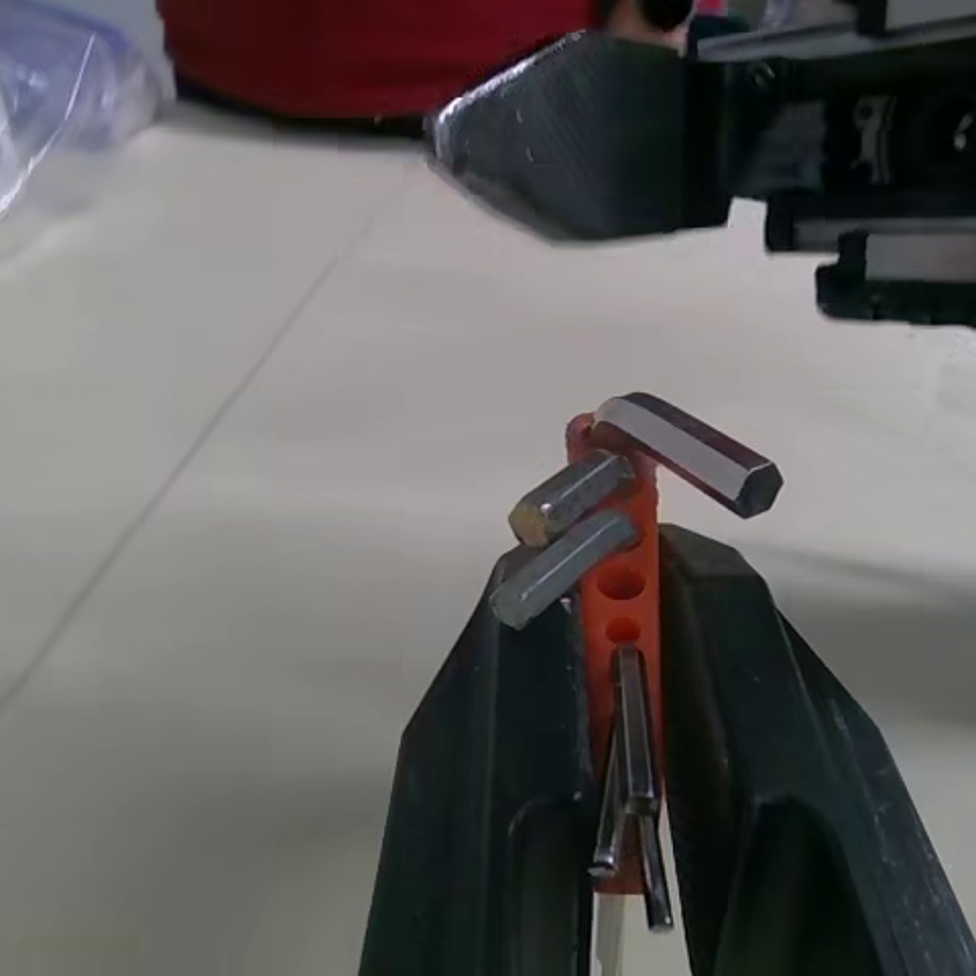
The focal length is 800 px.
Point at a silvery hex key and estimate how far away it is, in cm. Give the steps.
Pixel: (684, 448)
Opposite edges: (608, 401), (773, 499)
Size in the image = sqrt((773 - 608)^2 + (499 - 401)^2) = 192 px
Real size: about 2.0 cm
Depth = focal length * real size / size in the image = 800 * 2.0 / 192 = 8.3 cm
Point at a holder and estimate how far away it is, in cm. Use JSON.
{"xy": [621, 588], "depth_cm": 8.0}
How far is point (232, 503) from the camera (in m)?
0.276
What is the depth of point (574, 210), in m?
0.101
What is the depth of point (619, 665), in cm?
7.6
